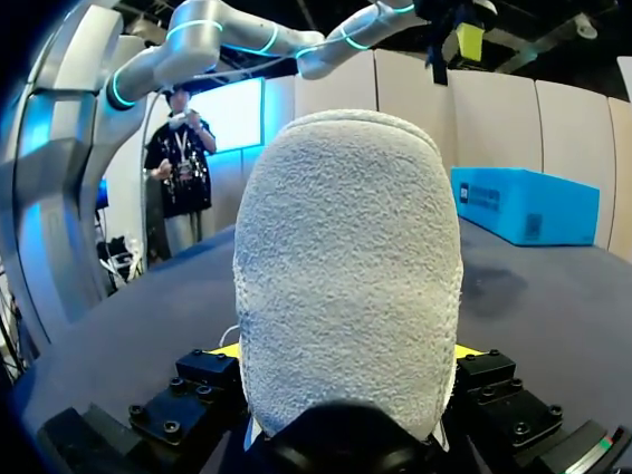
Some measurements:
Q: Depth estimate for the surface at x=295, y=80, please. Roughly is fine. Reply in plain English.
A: In this image, the depth of the surface at x=295, y=80 is roughly 1.80 meters.
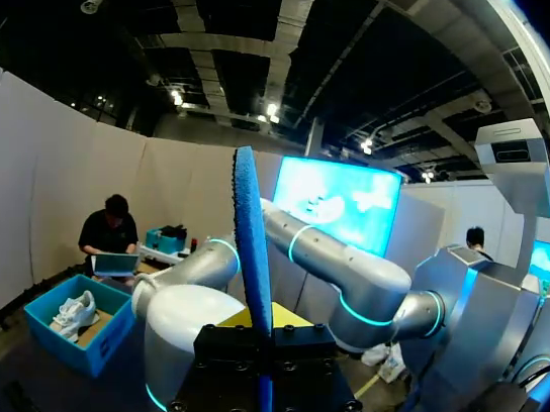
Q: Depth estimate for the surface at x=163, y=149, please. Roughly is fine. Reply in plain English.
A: In this image, the depth of the surface at x=163, y=149 is roughly 2.38 meters.
